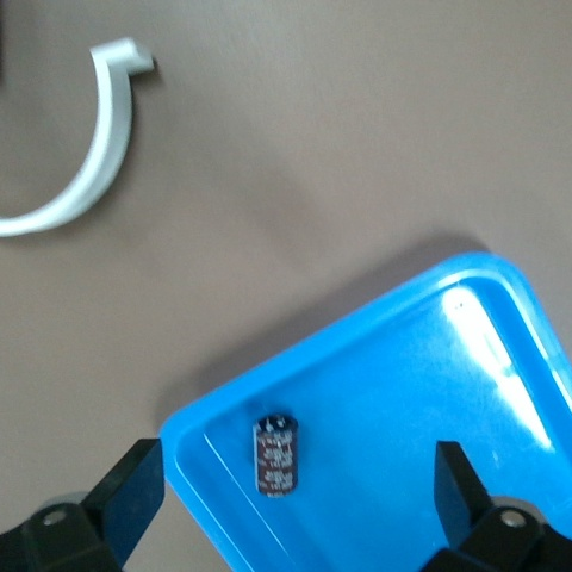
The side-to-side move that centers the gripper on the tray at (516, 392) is 13.9 centimetres right.
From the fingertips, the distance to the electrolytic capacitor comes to 14.2 centimetres.
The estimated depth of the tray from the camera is 31.6 centimetres.
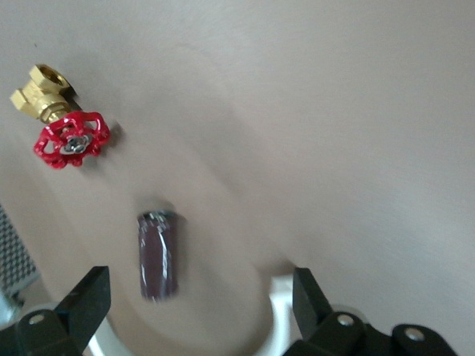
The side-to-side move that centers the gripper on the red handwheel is 9.3 centimetres left.
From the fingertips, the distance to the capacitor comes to 7.3 centimetres.
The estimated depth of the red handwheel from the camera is 20.1 centimetres.
